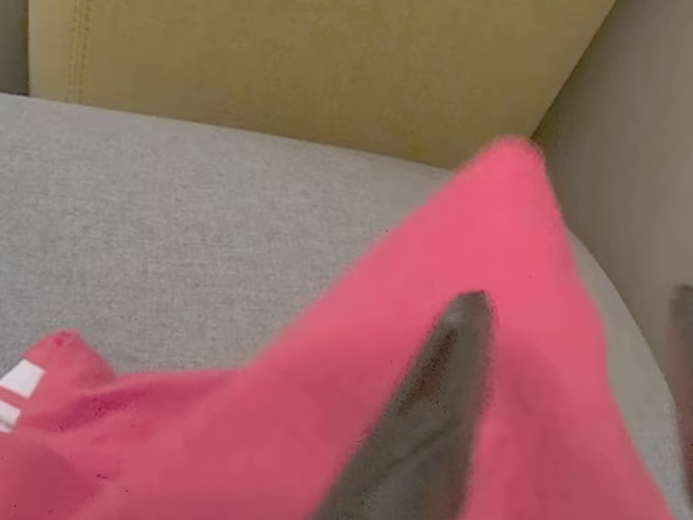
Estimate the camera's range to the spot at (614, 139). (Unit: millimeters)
Around 460 mm.
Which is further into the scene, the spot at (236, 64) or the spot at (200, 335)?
The spot at (236, 64).
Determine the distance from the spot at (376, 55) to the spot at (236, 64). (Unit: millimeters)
Around 73 mm.
